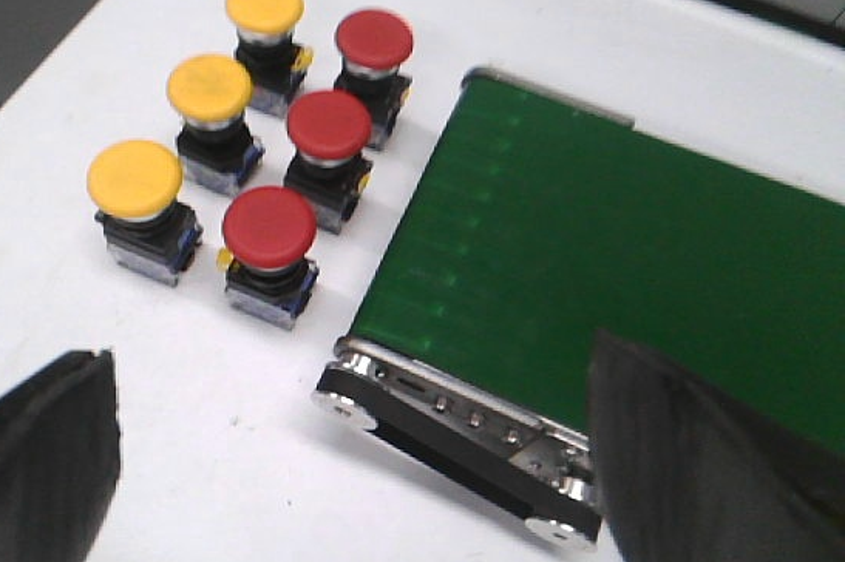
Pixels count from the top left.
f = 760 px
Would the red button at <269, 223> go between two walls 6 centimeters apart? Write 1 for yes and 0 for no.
1
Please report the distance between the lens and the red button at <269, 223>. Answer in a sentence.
Along the camera's viewing axis, the red button at <269, 223> is 30.8 centimeters out.
